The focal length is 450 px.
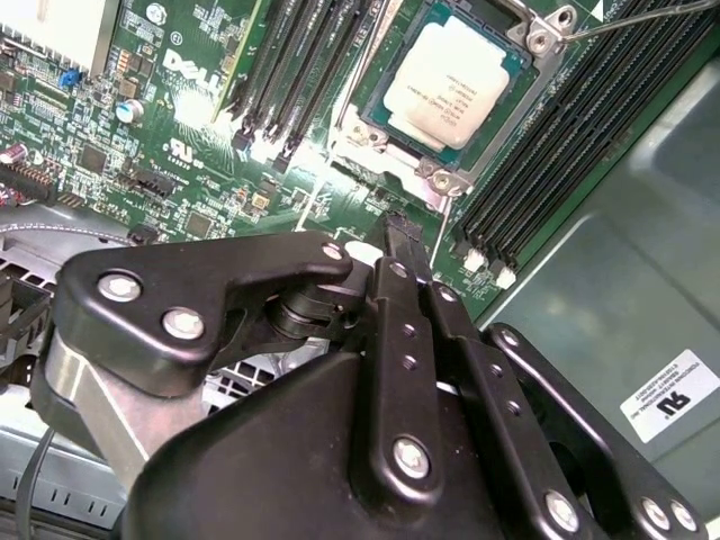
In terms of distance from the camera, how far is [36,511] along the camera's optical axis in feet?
0.767

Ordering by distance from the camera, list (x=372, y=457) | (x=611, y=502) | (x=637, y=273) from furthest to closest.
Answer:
(x=637, y=273)
(x=611, y=502)
(x=372, y=457)

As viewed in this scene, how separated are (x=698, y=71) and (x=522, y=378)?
17.2cm

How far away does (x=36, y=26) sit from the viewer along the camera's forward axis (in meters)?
0.183

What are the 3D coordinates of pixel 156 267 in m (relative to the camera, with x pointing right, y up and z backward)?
(-0.036, 0.000, -0.080)

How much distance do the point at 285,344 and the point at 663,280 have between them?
141mm

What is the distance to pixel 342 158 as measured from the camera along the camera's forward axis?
0.704 ft

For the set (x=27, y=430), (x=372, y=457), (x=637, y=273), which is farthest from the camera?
(x=27, y=430)

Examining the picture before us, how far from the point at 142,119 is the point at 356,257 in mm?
141

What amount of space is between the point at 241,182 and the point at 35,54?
100mm

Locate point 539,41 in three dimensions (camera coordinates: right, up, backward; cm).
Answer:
(7.4, 9.2, -18.0)

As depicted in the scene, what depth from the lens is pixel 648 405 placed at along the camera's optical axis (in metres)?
0.146

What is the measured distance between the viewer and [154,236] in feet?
0.782

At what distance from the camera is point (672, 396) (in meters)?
0.140

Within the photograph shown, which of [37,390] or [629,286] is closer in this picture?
[37,390]

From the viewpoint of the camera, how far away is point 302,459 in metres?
0.063

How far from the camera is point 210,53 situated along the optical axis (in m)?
0.192

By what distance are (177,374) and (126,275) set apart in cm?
2.0

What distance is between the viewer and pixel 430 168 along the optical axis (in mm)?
211

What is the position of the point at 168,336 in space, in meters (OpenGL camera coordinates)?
(-0.029, -0.011, -0.068)

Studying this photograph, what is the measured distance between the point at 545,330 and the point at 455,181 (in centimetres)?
8.2

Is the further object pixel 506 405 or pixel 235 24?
pixel 235 24

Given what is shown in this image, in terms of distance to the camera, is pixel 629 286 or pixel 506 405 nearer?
pixel 506 405
